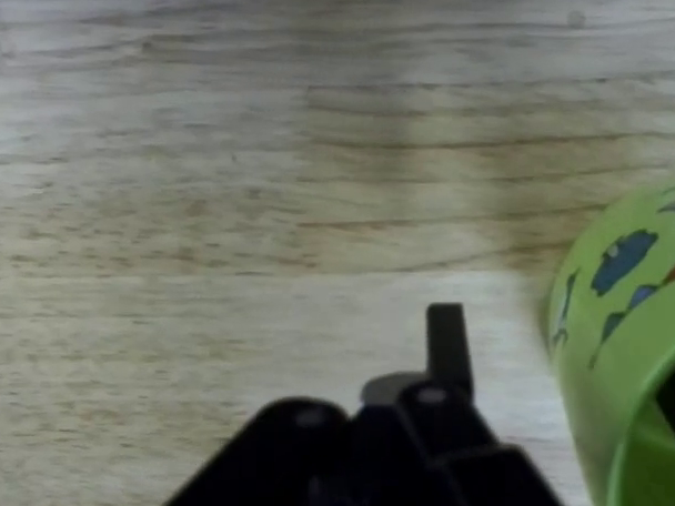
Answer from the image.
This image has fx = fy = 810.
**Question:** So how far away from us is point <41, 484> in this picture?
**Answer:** 25.9 cm.

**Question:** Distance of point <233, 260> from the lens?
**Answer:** 23.3 cm.

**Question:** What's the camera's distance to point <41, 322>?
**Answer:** 24.5 cm.

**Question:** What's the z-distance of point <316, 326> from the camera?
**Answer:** 23.4 cm.

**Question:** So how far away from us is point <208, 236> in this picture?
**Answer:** 23.2 cm.

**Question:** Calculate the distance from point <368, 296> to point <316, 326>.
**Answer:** 1.7 cm.

